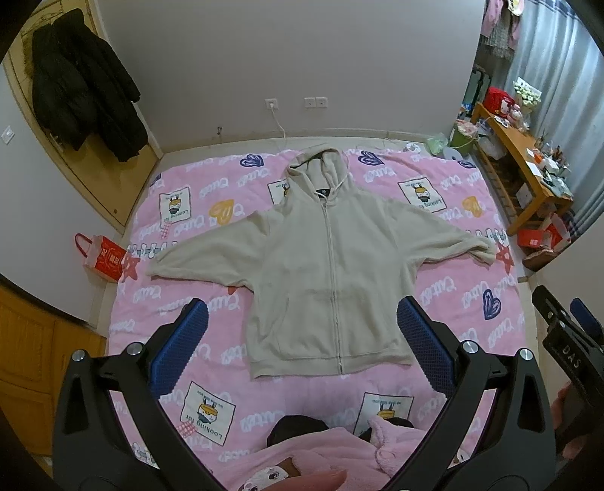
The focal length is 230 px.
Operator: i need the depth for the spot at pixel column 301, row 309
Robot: 0.730 meters
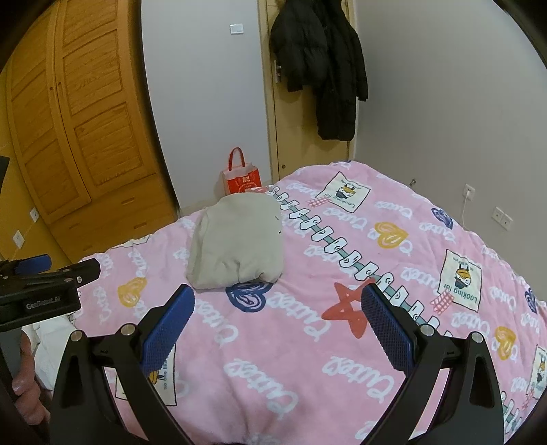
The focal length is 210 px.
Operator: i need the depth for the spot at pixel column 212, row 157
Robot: 1.467 meters
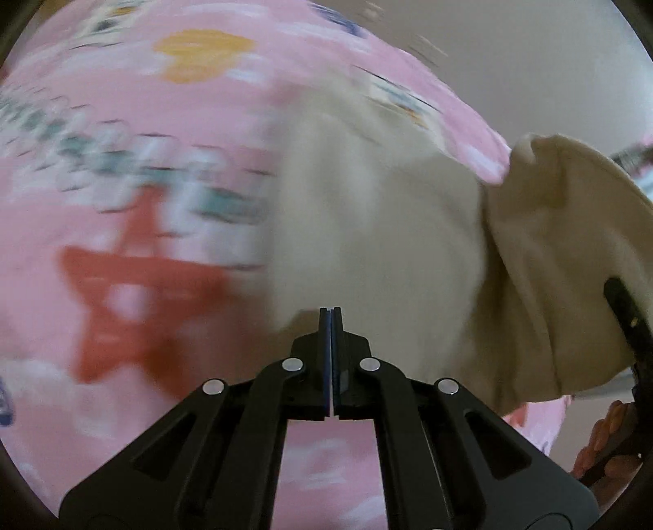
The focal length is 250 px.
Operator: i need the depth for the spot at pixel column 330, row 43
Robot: 0.326 meters
